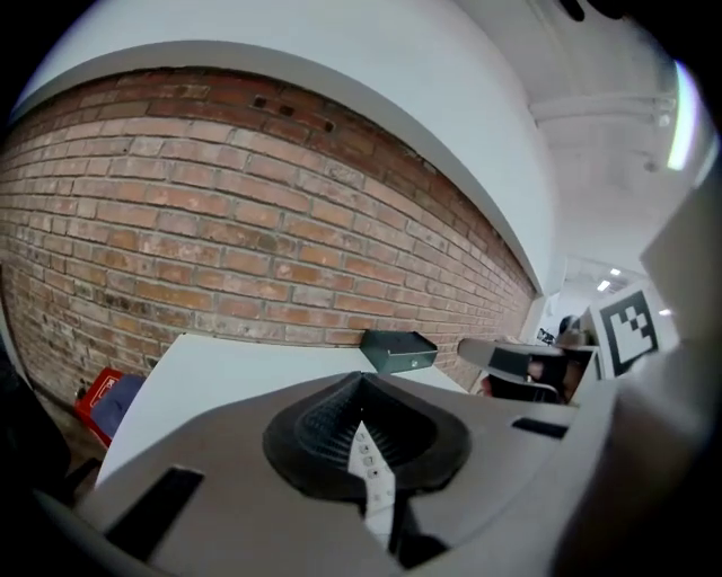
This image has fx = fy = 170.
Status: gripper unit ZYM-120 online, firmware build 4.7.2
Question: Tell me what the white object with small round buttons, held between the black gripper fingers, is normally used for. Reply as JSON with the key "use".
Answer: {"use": "controlling a device remotely by pressing its buttons"}

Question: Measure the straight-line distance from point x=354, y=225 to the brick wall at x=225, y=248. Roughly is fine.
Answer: 0.34 m

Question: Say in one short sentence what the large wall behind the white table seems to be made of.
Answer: The wall seems to be made of reddish bricks with mortar between them.

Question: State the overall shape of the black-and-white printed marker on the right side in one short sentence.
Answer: The marker is square.

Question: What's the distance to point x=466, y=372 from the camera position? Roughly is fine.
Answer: 1.19 m

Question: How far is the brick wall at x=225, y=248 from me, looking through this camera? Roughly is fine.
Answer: 0.34 m

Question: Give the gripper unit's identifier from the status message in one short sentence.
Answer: The gripper unit's identifier is ZYM-120.

